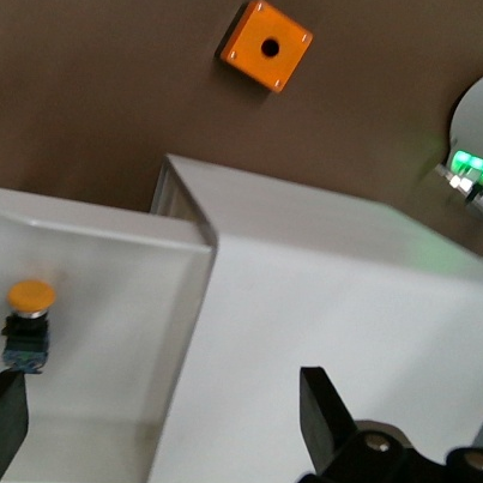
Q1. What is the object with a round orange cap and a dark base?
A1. A push button

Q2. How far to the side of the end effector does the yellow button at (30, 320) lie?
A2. Left: 12.6 cm.

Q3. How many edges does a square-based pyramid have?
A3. Eight

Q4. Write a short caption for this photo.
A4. Robot gripper above a brown surface

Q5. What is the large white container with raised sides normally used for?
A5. It is used for holding or sorting things.

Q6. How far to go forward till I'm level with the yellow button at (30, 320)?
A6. 22.4 cm.

